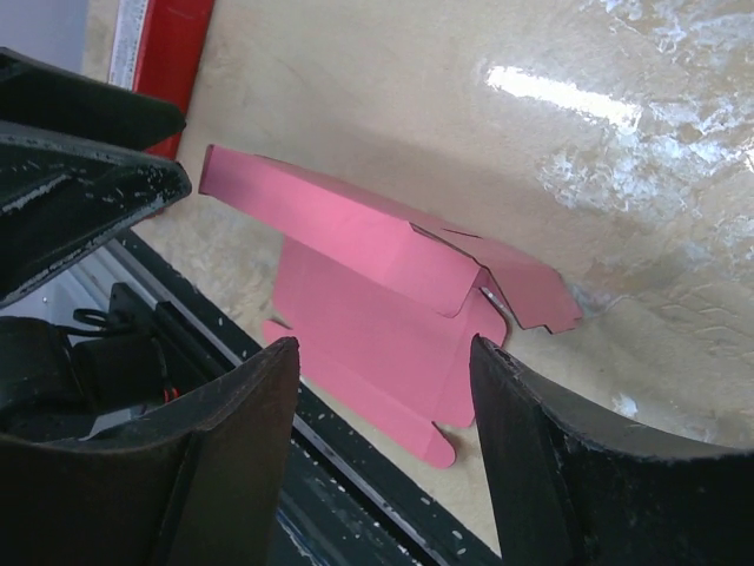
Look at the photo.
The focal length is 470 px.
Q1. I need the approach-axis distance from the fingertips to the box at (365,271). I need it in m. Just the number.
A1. 0.027

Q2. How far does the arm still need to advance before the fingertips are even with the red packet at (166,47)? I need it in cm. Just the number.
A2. 26.3

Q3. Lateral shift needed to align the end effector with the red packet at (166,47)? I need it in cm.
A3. 15.7 left

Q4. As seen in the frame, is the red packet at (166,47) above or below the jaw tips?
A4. above

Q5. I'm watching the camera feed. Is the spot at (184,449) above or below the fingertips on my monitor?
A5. below

